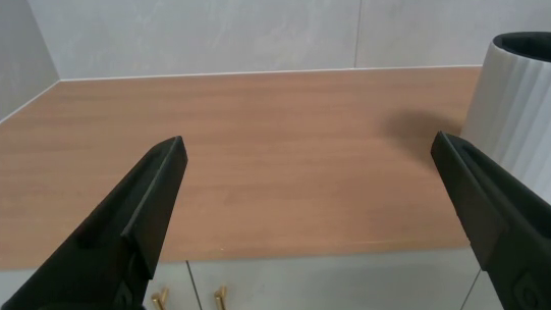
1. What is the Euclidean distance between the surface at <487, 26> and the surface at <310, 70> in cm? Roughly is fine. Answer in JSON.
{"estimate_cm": 46}
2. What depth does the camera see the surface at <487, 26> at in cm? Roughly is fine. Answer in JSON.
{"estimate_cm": 82}
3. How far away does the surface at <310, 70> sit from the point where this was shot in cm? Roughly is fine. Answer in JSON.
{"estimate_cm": 88}
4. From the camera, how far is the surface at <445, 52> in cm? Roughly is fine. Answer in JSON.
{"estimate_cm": 86}
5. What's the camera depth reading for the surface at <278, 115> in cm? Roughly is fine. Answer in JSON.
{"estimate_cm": 66}
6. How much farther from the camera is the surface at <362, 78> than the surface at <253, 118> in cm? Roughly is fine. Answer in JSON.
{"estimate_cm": 16}
